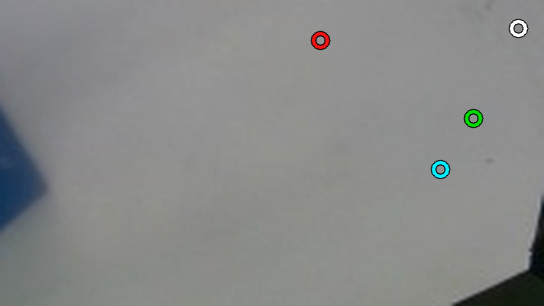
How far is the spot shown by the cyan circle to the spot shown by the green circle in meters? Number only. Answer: 0.027
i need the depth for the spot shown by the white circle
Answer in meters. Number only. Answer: 0.299
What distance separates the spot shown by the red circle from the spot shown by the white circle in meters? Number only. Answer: 0.086
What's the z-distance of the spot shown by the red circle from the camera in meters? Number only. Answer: 0.296
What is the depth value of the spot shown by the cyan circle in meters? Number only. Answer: 0.311
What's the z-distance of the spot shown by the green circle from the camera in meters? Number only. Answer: 0.307
